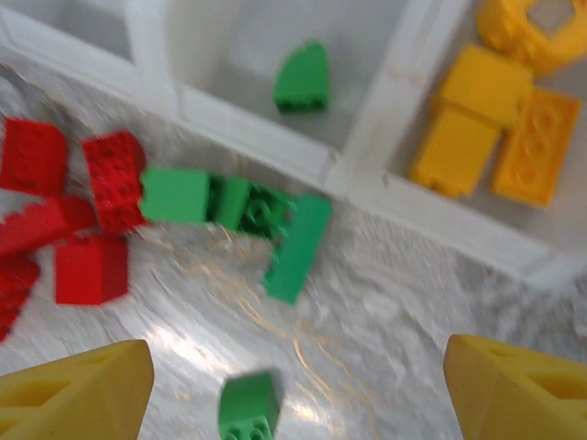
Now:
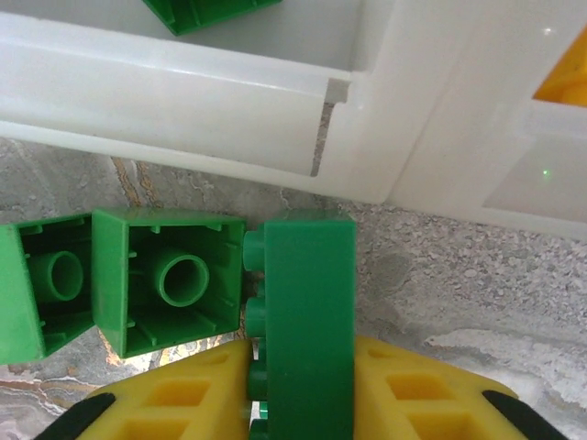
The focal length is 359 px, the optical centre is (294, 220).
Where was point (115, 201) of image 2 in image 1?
[232, 173]
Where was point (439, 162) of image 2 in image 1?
[360, 186]
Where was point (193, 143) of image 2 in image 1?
[282, 160]
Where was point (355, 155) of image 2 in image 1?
[335, 177]
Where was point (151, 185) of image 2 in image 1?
[250, 171]
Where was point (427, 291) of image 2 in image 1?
[359, 249]
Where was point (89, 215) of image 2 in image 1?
[223, 177]
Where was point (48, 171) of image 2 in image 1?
[206, 153]
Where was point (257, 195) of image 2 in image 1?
[295, 187]
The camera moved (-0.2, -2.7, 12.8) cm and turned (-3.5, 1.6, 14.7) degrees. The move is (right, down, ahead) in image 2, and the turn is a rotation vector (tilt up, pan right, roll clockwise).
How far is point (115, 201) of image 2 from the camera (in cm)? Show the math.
Same point in image 1: (232, 173)
Lens distortion: small
Without the rotation = (232, 173) rotated by (3.5, -1.6, -14.7) degrees = (208, 169)
Disparity in x = 208 − 115 = 93 px
Pixels from centre = 208 − 294 = -86 px
Depth = (focal length × move right − pixels from centre × move ahead) ÷ disparity = (359 × (-0.2) − (-86) × 12.8) ÷ 93 = (-71.8 − (-1100.8)) ÷ 93 = 1029 ÷ 93 = 11.1 cm
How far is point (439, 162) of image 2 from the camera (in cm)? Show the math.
Same point in image 1: (360, 186)
Lens distortion: small
Without the rotation = (360, 186) rotated by (3.5, -1.6, -14.7) degrees = (337, 150)
Disparity in x = 337 − 439 = -102 px
Pixels from centre = 337 − 294 = 43 px
Depth = (focal length × move right − pixels from centre × move ahead) ÷ disparity = (359 × (-0.2) − 43 × 12.8) ÷ (-102) = (-71.8 − 550.4) ÷ (-102) = -622.2 ÷ (-102) = 6.1 cm
